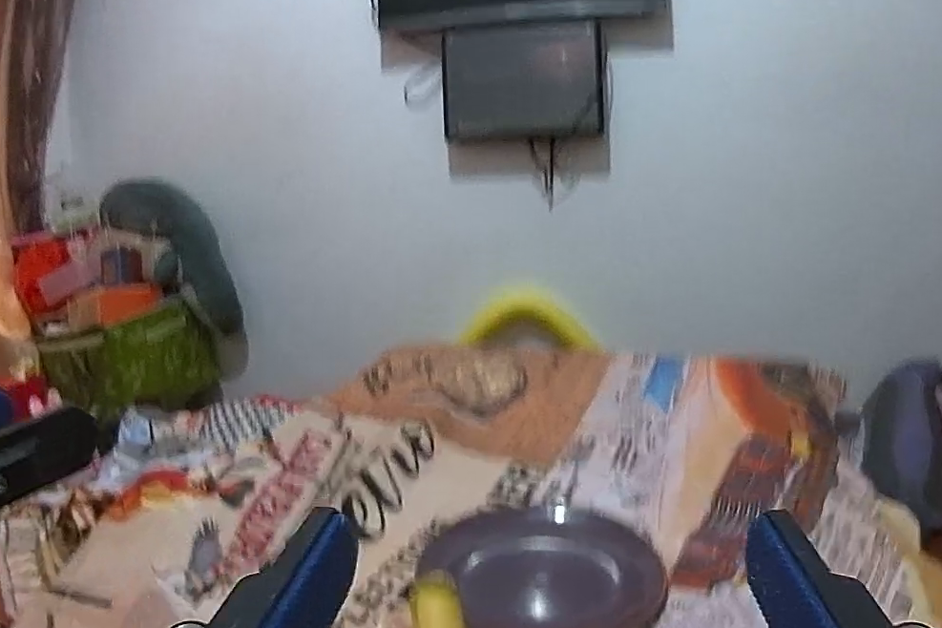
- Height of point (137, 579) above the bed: 0.000 m
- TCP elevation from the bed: 0.233 m
